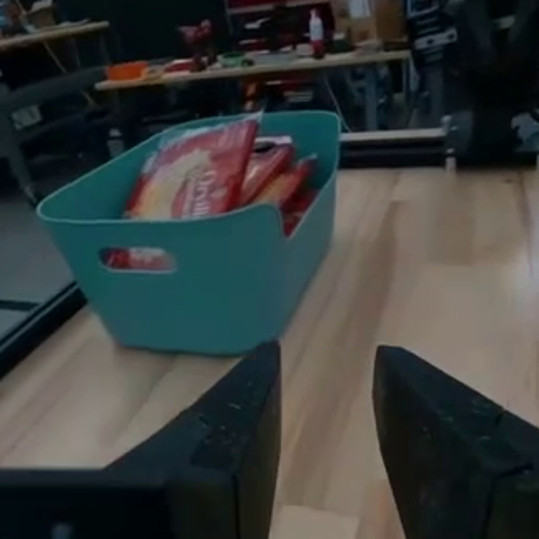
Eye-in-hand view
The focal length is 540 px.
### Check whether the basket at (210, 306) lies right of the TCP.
no

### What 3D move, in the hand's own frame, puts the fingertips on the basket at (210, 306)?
left by 6.4 cm; down by 9.2 cm; forward by 24.9 cm

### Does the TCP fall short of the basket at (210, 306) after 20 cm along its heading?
yes

